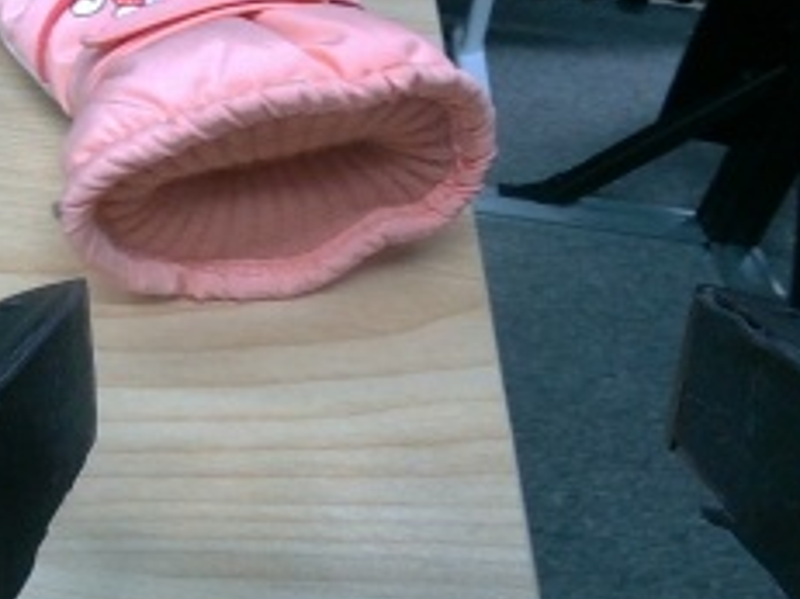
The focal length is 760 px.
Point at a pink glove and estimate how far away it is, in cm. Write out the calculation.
Location: (278, 140)
Opposite edges: (66, 157), (417, 36)
Span in pixels = √((417 - 66)² + (157 - 36)²) = 371 px
Physical span ≈ 7.5 cm
Depth = focal length × physical span / span in pixels = 760 × 7.5 / 371 = 15.4 cm
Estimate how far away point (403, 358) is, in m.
0.17
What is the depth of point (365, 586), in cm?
13.0
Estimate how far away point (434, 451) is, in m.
0.15
